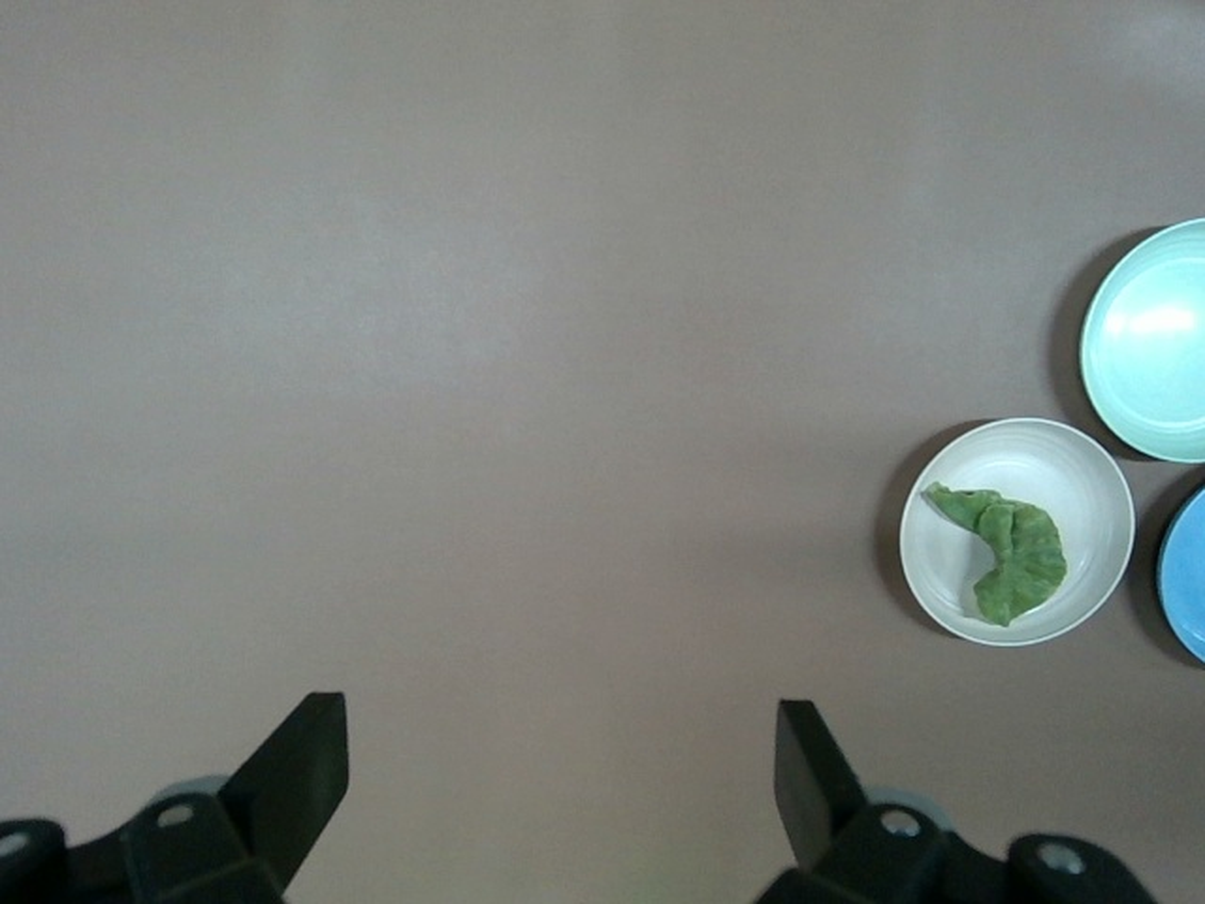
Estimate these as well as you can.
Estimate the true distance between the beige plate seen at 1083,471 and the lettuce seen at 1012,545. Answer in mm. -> 87 millimeters.
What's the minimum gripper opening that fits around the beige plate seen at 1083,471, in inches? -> 7.9 inches.
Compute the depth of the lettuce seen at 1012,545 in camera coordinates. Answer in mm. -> 623 millimeters.
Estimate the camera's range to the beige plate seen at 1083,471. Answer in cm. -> 61.8 centimeters.
